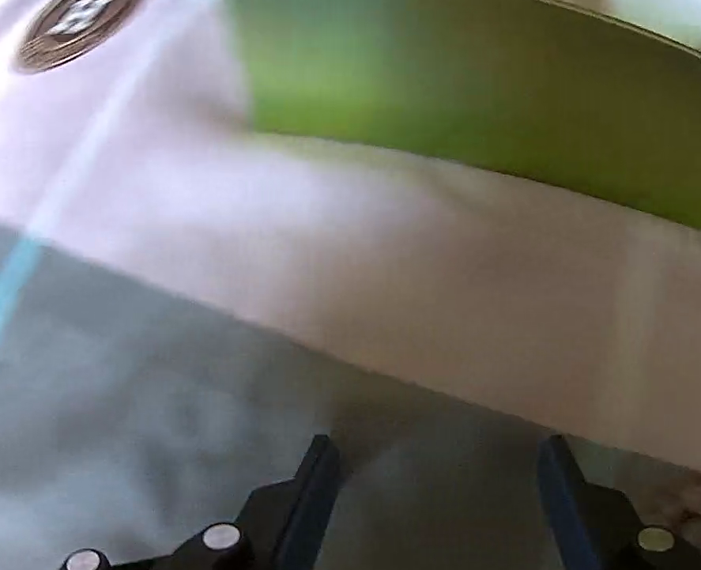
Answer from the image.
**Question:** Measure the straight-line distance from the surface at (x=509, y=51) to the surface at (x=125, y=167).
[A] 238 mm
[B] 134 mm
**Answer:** [B]

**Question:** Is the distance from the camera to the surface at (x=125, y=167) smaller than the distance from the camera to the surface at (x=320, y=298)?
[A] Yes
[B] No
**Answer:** [B]

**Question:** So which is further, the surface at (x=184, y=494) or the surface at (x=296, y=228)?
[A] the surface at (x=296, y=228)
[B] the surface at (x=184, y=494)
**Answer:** [A]

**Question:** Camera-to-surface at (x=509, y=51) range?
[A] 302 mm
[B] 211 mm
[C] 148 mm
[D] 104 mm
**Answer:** [D]

